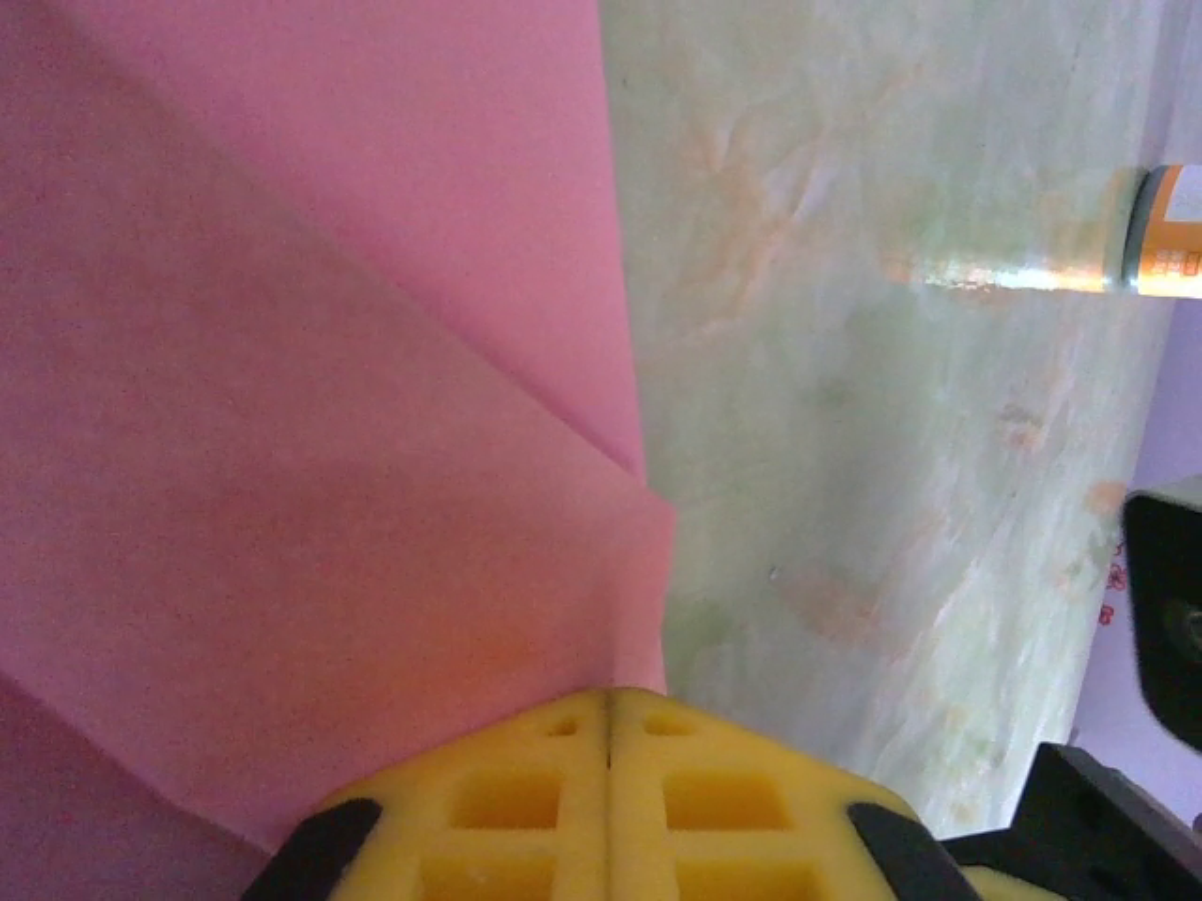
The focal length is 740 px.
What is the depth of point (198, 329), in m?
0.05
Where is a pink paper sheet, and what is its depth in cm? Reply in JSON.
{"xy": [307, 549], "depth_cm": 6.1}
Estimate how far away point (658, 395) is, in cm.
9.2
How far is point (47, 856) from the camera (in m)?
0.05
